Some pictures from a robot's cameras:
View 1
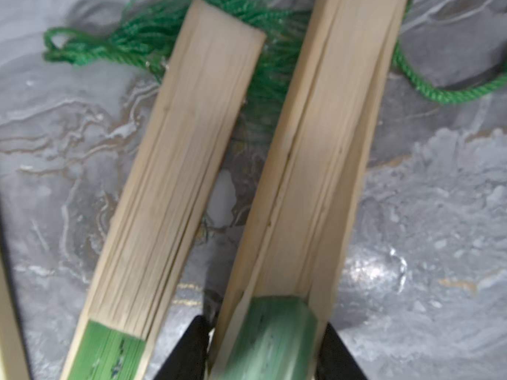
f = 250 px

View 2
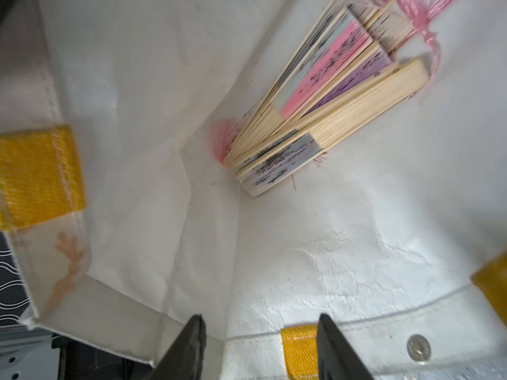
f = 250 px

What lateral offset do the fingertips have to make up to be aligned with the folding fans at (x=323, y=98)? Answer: 0.057 meters to the right
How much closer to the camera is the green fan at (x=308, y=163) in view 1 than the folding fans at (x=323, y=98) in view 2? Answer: 0.170 meters
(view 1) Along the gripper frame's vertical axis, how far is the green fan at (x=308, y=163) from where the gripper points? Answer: 0.062 meters up
